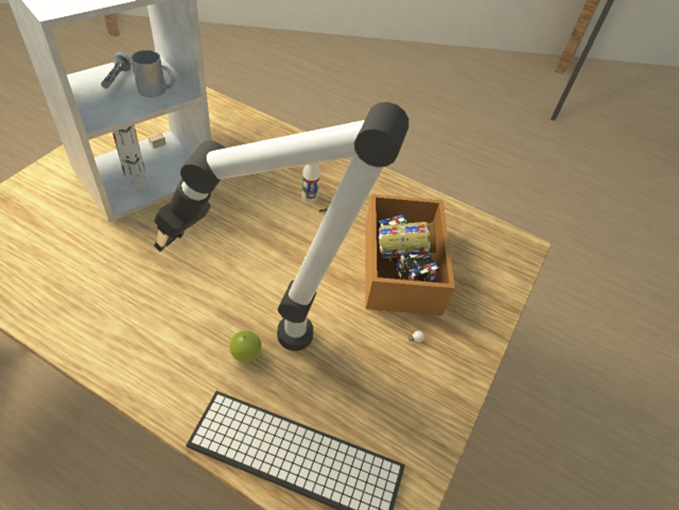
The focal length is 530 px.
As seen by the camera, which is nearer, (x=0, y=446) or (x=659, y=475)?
(x=0, y=446)

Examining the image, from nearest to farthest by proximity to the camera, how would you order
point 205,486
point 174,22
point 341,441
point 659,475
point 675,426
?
point 341,441 < point 174,22 < point 205,486 < point 659,475 < point 675,426

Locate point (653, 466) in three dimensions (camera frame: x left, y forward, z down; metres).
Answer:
(-1.229, 2.075, 0.830)

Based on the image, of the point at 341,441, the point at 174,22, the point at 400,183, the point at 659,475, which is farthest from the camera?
the point at 659,475

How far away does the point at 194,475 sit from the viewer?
6.202 feet

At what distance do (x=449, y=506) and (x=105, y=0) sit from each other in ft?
6.118

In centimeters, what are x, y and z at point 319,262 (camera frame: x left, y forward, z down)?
(3.7, 100.4, 1.5)

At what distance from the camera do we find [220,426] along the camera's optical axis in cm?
110.9

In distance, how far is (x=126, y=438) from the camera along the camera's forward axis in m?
1.950

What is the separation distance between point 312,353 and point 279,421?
188 millimetres

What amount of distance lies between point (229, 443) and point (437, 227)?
0.767 metres

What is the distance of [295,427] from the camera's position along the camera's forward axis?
3.673 ft

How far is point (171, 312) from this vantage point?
1288 mm

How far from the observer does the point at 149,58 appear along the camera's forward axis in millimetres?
1341

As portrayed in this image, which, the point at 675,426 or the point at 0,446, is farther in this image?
the point at 675,426

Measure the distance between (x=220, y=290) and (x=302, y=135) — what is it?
0.636 meters

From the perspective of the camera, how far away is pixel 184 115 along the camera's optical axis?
1.534 meters

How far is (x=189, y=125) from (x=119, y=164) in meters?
0.247

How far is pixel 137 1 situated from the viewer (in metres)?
1.111

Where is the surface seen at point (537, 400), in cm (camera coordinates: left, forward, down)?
(-82.7, 221.1, 60.5)

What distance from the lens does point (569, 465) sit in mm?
2045

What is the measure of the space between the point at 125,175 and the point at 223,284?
48.5 cm

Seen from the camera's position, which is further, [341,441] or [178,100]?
[178,100]
